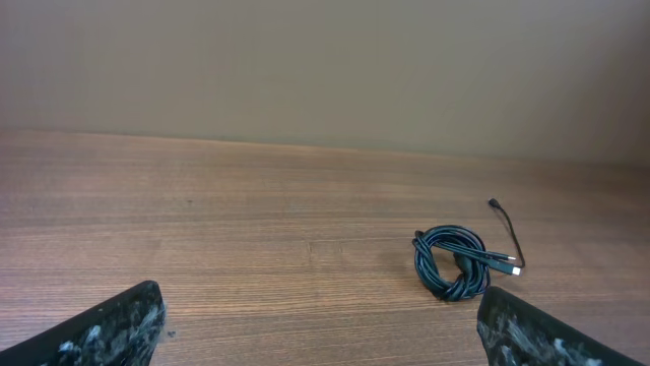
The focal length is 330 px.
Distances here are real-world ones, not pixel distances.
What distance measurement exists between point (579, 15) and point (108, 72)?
0.840m

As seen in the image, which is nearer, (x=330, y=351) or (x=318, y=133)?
(x=330, y=351)

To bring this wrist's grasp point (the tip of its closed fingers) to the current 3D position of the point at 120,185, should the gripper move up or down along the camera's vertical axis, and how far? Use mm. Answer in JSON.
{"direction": "up", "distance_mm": 32}

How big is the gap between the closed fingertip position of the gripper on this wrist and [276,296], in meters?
0.236

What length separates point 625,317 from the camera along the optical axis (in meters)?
0.355

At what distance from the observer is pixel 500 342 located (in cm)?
8.5

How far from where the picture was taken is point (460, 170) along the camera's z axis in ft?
2.096

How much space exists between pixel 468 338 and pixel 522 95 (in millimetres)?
564

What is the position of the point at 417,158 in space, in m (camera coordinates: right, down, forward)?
(0.184, -0.052, 0.659)

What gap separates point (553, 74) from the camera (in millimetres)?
662

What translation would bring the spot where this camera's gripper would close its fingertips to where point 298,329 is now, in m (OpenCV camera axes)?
(-0.023, 0.093, 0.191)

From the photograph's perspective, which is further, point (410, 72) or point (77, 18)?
point (410, 72)

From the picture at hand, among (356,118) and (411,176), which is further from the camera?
(356,118)

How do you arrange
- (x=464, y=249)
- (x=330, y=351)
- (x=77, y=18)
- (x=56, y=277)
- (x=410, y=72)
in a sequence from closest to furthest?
(x=330, y=351)
(x=56, y=277)
(x=464, y=249)
(x=77, y=18)
(x=410, y=72)

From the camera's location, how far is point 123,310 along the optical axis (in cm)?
7.6

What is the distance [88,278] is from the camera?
0.989ft

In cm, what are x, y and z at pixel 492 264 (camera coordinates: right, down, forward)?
(18.2, 8.8, 35.7)

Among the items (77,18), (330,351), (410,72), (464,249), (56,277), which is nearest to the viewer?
(330,351)

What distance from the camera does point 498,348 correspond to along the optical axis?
0.086 meters

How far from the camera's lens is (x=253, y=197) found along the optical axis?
45.5 cm

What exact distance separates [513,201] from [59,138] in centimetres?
75.0

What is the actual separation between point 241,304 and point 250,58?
0.412 metres

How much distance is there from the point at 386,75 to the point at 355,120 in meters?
0.099

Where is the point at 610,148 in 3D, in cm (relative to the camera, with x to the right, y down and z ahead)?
(68.6, -8.4, 78.3)

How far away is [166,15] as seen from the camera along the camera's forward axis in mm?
500

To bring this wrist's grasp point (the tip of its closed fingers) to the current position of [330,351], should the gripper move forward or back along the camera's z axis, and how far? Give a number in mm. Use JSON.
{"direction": "forward", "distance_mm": 178}

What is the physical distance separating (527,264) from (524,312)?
15.77 inches
